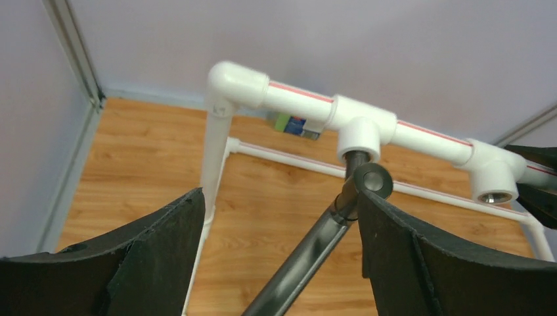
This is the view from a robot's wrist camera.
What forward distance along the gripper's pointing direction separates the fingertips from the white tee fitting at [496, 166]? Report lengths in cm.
Approximately 8.8 cm
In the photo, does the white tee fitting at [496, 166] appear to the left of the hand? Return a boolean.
False
